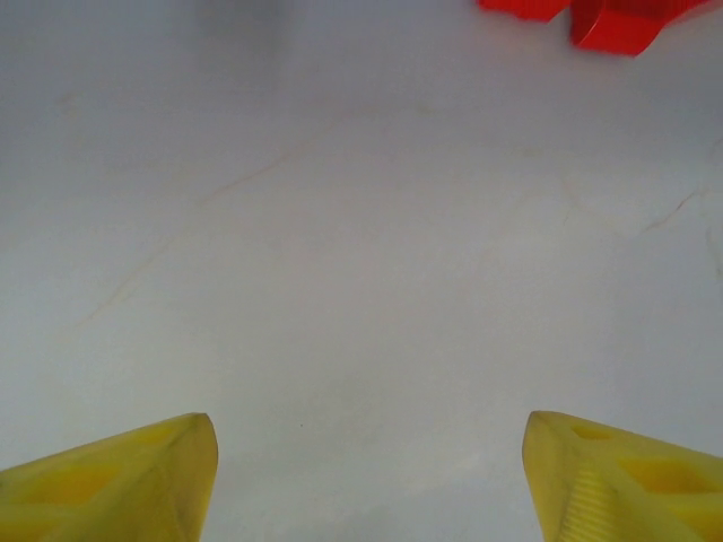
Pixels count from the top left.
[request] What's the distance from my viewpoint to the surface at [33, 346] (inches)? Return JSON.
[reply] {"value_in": 4.4}
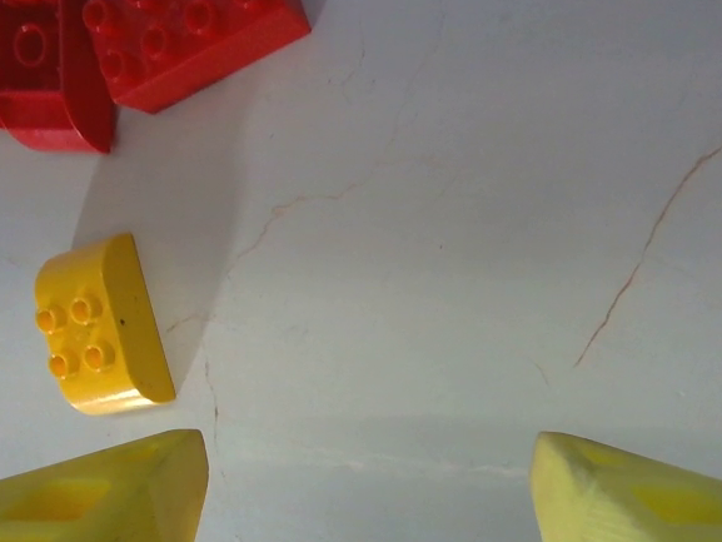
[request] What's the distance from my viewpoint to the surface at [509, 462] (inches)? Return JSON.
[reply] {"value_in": 5.8}
